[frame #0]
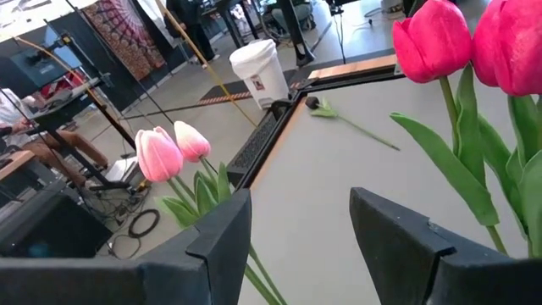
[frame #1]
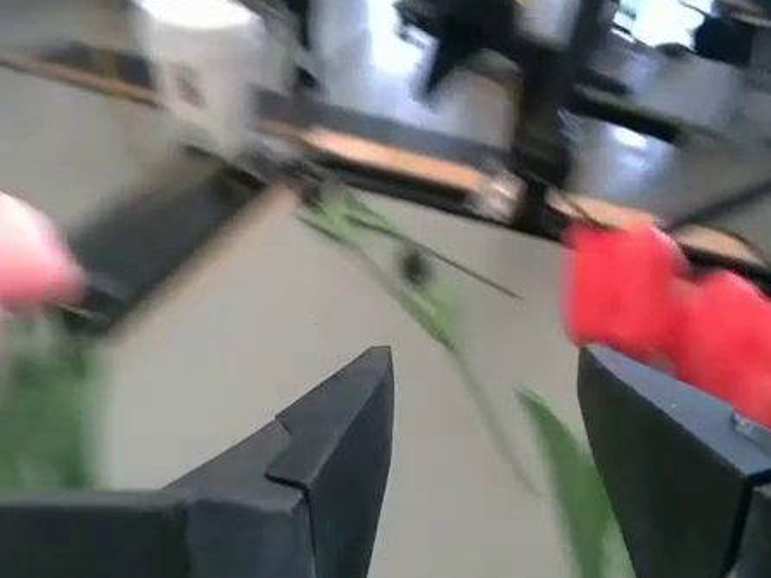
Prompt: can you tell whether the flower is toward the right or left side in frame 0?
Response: right

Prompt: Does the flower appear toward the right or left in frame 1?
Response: left

